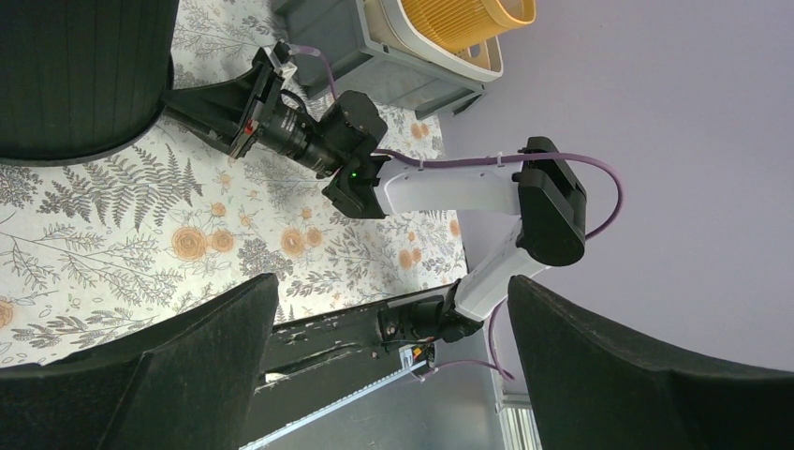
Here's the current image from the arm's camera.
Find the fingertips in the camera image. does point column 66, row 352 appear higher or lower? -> lower
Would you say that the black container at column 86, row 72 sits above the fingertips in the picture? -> yes
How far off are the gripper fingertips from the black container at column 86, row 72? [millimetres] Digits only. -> 332
